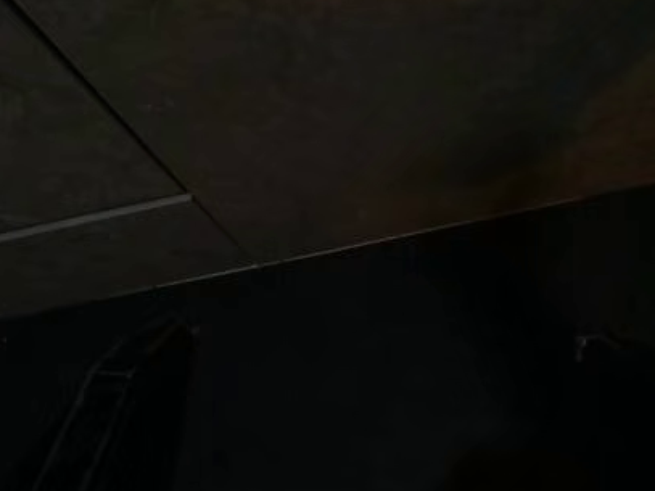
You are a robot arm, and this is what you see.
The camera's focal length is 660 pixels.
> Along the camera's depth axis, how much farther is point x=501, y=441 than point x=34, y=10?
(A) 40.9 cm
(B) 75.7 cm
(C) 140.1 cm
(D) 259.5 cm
A
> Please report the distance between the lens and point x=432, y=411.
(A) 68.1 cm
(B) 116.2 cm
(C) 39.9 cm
A
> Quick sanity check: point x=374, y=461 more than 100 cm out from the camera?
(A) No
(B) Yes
A
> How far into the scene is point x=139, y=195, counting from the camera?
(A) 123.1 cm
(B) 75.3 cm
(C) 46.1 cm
C
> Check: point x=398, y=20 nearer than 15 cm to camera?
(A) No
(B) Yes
A
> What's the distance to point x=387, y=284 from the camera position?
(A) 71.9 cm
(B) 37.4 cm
A
